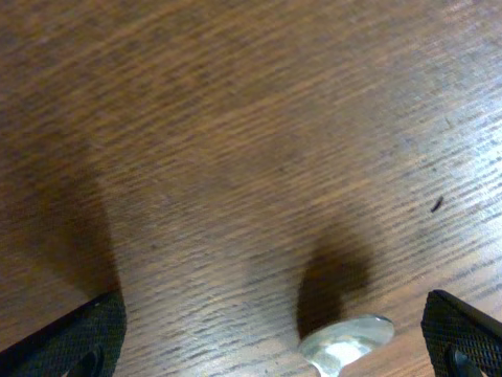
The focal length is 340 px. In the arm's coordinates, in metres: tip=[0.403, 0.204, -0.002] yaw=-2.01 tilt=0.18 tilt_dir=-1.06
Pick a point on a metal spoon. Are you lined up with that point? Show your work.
Metal spoon: at (348, 339)
Where the gripper would land: (270, 294)
Offset right in the picture: about 0.024 m
Offset up in the picture: about -0.015 m
Picture right, in the arm's axes = (cos(yaw), sin(yaw)) = (cos(-2.01), sin(-2.01)) = (-0.425, -0.905)
Picture up, in the arm's axes = (-sin(yaw), cos(yaw)) = (0.905, -0.425)
Move = offset right * picture right + offset up * picture up = 0.024 * (-0.425, -0.905) + (-0.015) * (0.905, -0.425) = (-0.024, -0.015) m
Target = tip + move = (0.403, 0.204) + (-0.024, -0.015) = (0.379, 0.189) m
Distance to move = sqrt((-0.024)^2 + (-0.015)^2) = 0.028 m
Lined up (within 0.02 m)? 0.028 >= 0.02, so no
